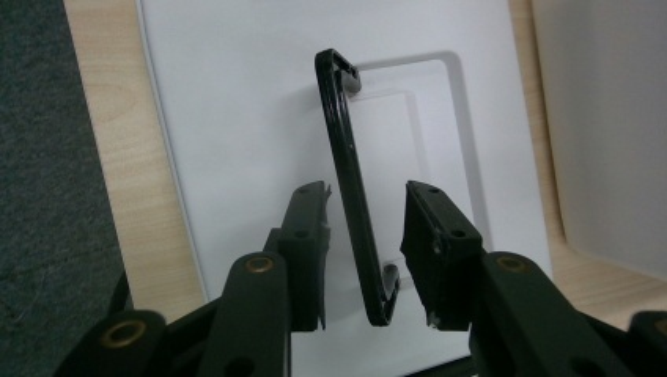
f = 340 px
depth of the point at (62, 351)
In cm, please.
79.9
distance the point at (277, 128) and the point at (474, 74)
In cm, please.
10.0
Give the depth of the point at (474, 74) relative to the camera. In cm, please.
16.8
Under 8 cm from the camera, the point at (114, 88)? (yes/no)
no
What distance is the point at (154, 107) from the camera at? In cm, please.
16.8
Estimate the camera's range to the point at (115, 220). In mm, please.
169
